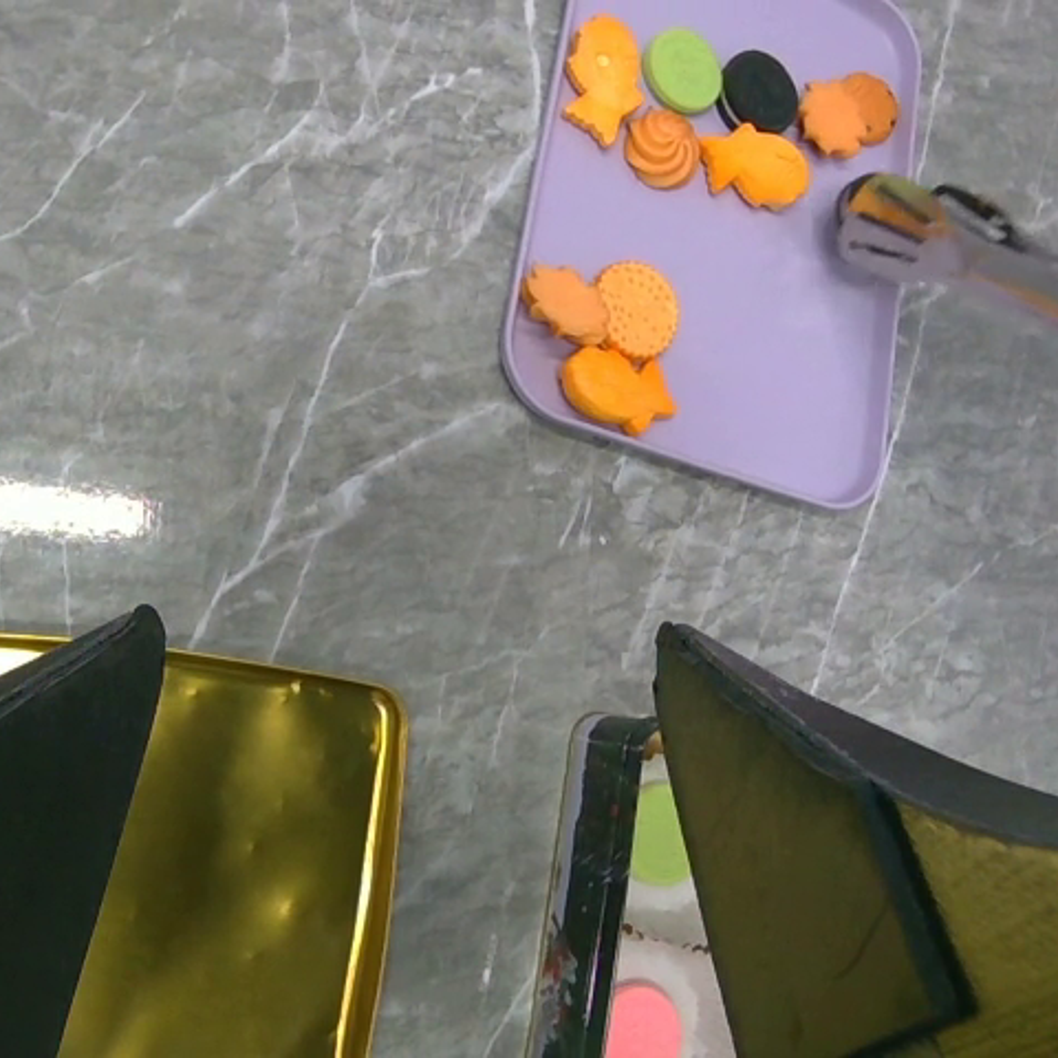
(1) Is the green cookie seen at <679, 60>'s width under 3 cm?
Solution: no
(2) How far from the camera would you say the green cookie seen at <679, 60> is? Tell me briefly.
Solution: Somewhere near 43.8 cm.
